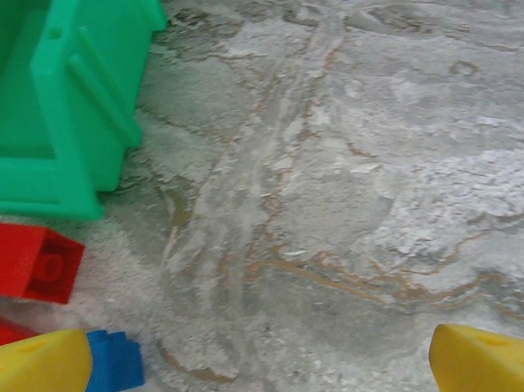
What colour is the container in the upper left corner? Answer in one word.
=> Green
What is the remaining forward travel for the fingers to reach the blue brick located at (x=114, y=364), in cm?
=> 2.8
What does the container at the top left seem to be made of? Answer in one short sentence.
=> It seems to be made of plastic.
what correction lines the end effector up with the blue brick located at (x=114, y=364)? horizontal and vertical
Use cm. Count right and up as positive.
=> -5.7, -4.0
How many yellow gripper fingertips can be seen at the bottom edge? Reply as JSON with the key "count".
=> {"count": 2}
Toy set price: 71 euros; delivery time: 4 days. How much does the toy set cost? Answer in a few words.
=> 71 euros
